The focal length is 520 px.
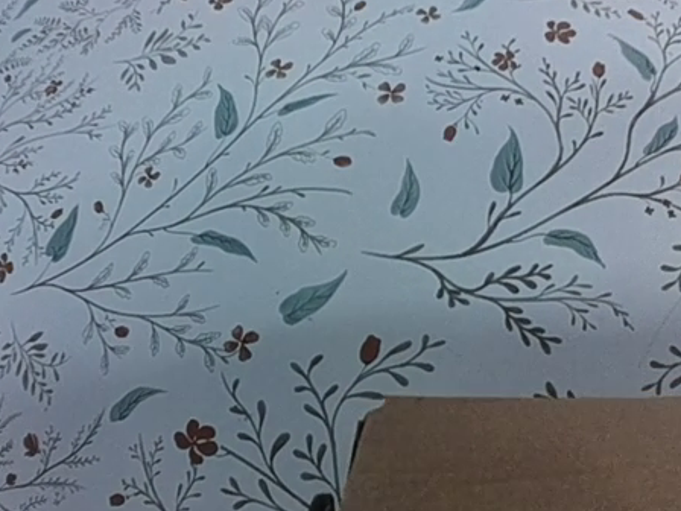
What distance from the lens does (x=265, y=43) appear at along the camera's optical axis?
0.27 meters

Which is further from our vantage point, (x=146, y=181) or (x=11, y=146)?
(x=11, y=146)

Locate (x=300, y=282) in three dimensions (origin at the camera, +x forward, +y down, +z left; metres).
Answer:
(0.215, 0.011, 0.017)

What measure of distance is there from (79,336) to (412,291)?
161 mm

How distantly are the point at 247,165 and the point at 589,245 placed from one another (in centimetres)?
15.7

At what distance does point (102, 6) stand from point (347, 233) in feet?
0.86

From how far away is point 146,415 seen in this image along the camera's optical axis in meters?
0.21

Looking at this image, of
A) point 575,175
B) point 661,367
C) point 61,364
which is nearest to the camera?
point 661,367

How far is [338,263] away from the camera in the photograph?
0.703 ft

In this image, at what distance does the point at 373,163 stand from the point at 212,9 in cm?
15.5

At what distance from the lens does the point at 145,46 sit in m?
0.29

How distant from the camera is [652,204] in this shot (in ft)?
0.63

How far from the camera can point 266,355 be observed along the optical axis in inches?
8.18

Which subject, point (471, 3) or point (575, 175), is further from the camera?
point (471, 3)

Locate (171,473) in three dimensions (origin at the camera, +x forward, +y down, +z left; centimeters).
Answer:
(19.9, 9.3, 7.2)

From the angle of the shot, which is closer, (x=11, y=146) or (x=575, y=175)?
(x=575, y=175)

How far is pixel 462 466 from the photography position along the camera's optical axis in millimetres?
86

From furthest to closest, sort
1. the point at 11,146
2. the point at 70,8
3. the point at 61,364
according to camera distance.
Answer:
the point at 70,8, the point at 11,146, the point at 61,364

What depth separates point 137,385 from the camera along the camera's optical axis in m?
0.22

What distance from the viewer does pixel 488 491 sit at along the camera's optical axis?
8.0 cm

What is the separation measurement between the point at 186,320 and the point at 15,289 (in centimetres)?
11.7

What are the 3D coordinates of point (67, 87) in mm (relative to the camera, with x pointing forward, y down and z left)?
(295, -109, 178)

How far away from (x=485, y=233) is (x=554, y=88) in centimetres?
8.1
